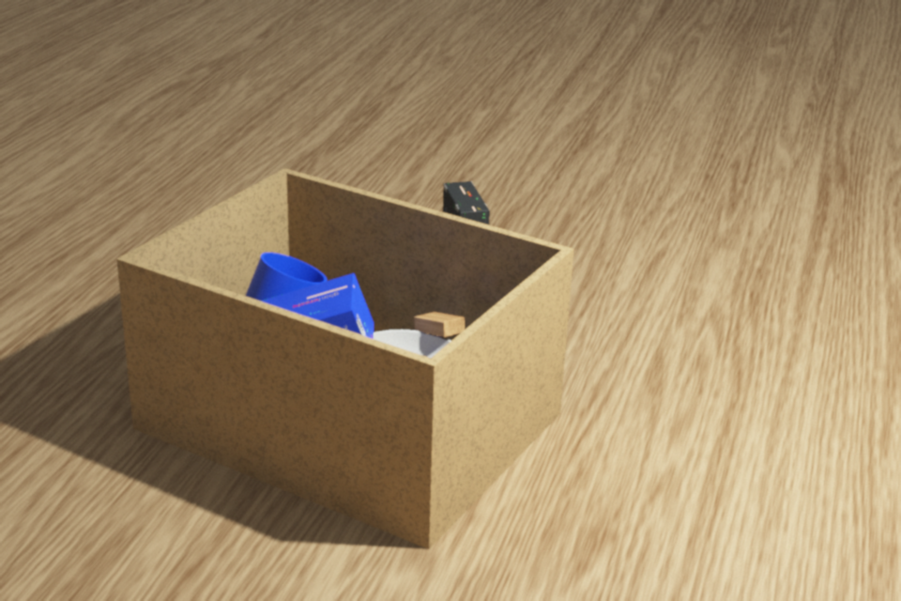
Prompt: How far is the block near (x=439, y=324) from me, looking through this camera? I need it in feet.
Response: About 5.0ft from the camera.

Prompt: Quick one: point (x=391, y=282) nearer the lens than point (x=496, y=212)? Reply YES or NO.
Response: YES.

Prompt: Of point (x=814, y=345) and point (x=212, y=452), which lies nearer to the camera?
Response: I'd say point (x=212, y=452).

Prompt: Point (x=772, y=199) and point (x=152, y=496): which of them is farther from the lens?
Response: I think point (x=772, y=199).

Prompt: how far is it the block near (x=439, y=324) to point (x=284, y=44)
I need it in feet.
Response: Around 4.7ft, point to point.

